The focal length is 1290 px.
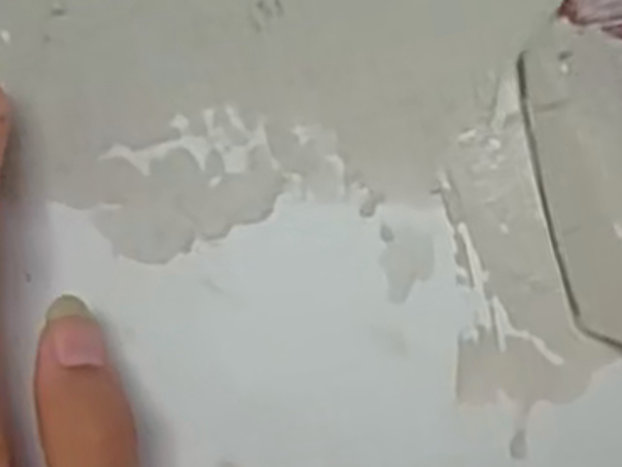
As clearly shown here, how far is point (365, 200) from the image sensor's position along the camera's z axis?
0.960 ft

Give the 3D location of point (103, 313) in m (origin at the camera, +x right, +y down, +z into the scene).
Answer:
(-0.047, 0.018, 0.293)

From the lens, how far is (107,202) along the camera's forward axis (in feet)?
0.968

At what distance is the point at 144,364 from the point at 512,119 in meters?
0.100

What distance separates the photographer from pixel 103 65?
0.969ft

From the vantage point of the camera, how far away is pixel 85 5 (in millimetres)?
296

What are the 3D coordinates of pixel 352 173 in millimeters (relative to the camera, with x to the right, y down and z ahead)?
(9, -14, 293)

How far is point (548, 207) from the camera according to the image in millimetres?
288

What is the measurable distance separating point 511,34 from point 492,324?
0.215 ft

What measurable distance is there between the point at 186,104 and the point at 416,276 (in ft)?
0.215

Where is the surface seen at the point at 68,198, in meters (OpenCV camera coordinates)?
(-0.055, -0.008, 0.296)

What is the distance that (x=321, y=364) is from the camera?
29.1 centimetres

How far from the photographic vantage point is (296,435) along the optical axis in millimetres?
291

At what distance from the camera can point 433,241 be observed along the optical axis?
291 millimetres

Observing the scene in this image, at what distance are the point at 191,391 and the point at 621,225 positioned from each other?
0.335 ft

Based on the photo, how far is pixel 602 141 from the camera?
27.8cm

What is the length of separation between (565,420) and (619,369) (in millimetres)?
17

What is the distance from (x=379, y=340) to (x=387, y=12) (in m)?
0.075
